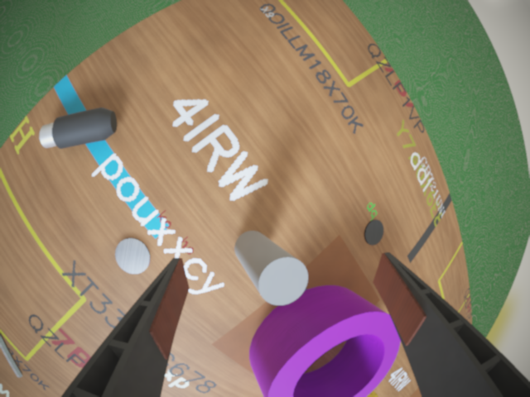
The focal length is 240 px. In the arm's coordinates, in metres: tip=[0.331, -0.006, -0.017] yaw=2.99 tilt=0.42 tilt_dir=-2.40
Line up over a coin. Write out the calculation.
Coin: pixel (132, 255)
Spot straight below the gripper: (284, 273)
Gap right in the picture: about -0.076 m
Gap up in the picture: about -0.006 m (as if seen from straight overhead; perspective puts the point's pixel above the landing spot)
Picture right, in the arm's axes = (cos(yaw), sin(yaw)) = (cos(2.99), sin(2.99)) = (-0.989, 0.151)
Picture up, in the arm's axes = (-sin(yaw), cos(yaw)) = (-0.151, -0.989)
Move = gap right * picture right + gap up * picture up = -0.076 * (-0.989, 0.151) + (-0.006) * (-0.151, -0.989) = (0.076, -0.006) m
New position = tip + move = (0.331, -0.006) + (0.076, -0.006) = (0.407, -0.012) m
Distance to move = sqrt(0.076^2 + (-0.006)^2) = 0.076 m
Lined up already (within 0.02 m)? 0.076 >= 0.02, so no
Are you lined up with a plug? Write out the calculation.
Plug: pixel (79, 128)
Spot straight below the gripper: (284, 273)
Gap right in the picture: about -0.103 m
Gap up in the picture: about 0.070 m
Picture right, in the arm's axes = (cos(yaw), sin(yaw)) = (cos(2.99), sin(2.99)) = (-0.989, 0.151)
Picture up, in the arm's axes = (-sin(yaw), cos(yaw)) = (-0.151, -0.989)
Move = gap right * picture right + gap up * picture up = -0.103 * (-0.989, 0.151) + 0.070 * (-0.151, -0.989) = (0.091, -0.085) m
New position = tip + move = (0.331, -0.006) + (0.091, -0.085) = (0.422, -0.091) m
Distance to move = sqrt(0.091^2 + (-0.085)^2) = 0.125 m
Lined up (within 0.02 m)? 0.125 >= 0.02, so no
